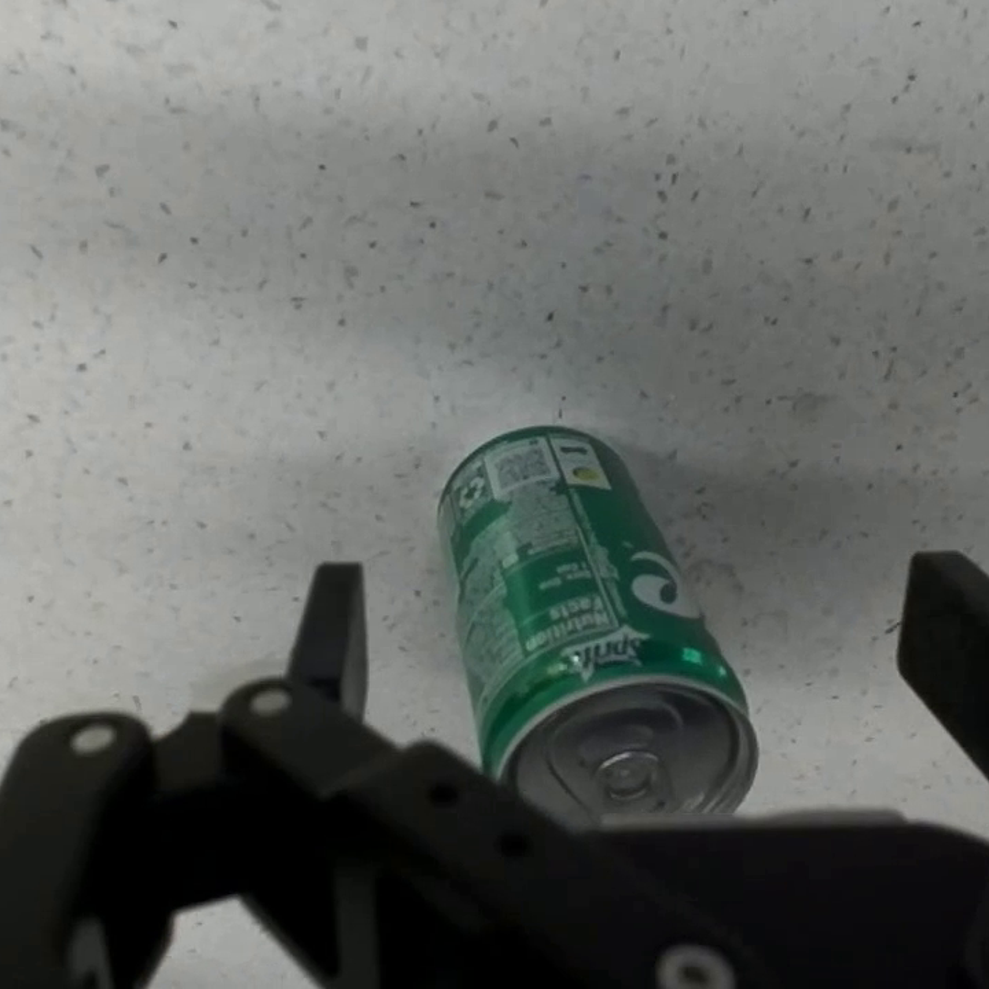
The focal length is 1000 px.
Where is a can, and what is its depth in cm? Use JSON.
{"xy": [580, 589], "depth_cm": 21.2}
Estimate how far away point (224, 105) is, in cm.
22.4
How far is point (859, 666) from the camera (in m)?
0.341
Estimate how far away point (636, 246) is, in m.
0.253
